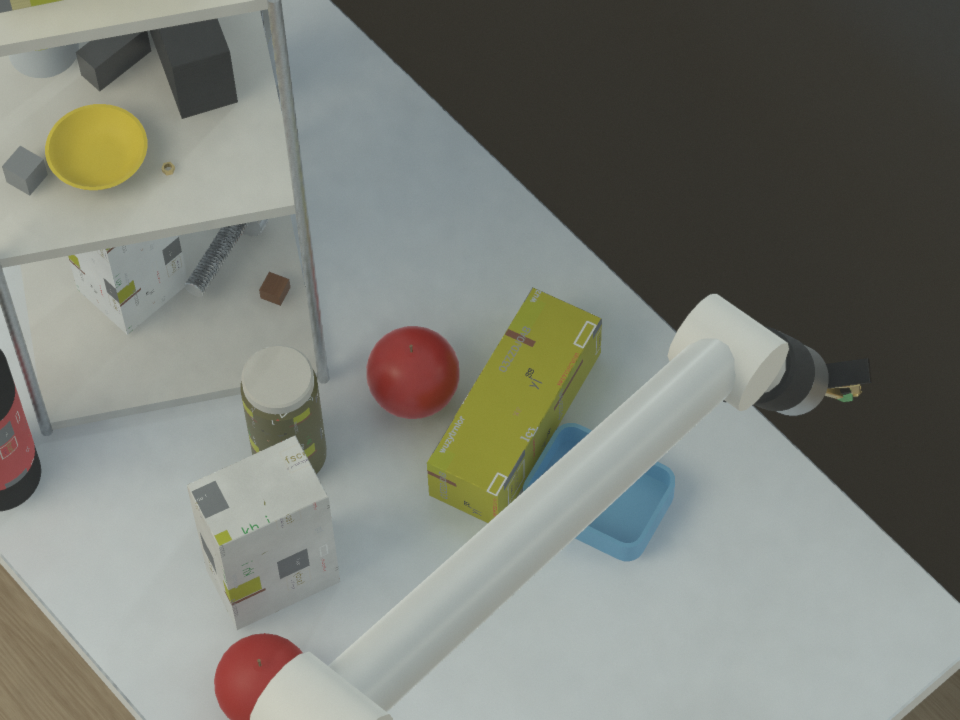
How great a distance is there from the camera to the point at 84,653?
251.5 centimetres

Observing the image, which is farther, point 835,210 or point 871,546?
point 835,210

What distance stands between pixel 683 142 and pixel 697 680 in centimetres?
67.2

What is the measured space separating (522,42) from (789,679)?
90.2 cm

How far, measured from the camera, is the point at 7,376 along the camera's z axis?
2430 mm

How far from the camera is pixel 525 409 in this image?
2.544 meters

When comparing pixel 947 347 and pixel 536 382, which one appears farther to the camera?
pixel 947 347

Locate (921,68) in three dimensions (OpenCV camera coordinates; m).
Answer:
(0.375, -0.248, 2.473)

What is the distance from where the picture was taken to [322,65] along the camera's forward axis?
280.3 centimetres

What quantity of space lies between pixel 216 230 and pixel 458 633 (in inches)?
36.43

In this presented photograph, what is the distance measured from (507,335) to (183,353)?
0.299 m

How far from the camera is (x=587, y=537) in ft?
8.334

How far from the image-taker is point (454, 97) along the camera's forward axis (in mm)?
3365

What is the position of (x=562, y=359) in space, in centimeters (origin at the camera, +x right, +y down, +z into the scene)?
(7.3, 0.0, 256.7)

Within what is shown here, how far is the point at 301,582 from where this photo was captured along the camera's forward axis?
2501mm

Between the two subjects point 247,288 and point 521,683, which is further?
point 247,288

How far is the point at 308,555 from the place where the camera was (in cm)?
246.3
